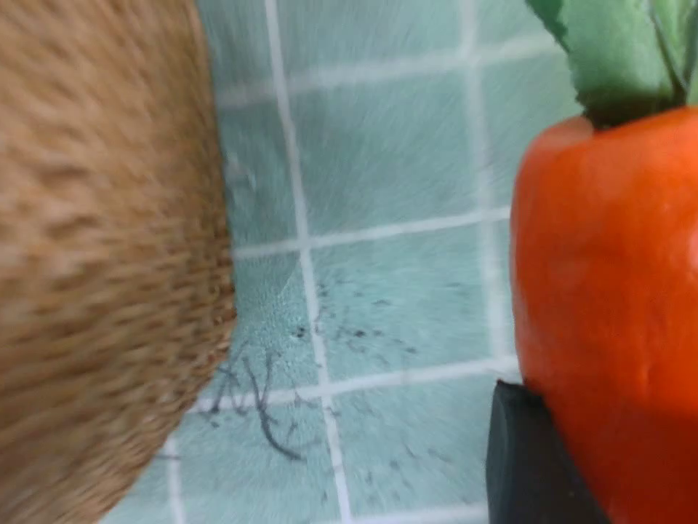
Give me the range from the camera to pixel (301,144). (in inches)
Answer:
Around 7.5in
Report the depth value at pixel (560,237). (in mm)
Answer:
Around 90mm
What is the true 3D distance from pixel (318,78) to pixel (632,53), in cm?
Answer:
Around 11.7cm
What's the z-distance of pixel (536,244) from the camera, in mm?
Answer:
Around 93mm
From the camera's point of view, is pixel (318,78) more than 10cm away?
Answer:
Yes
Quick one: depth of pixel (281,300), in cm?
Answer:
Around 19.6cm
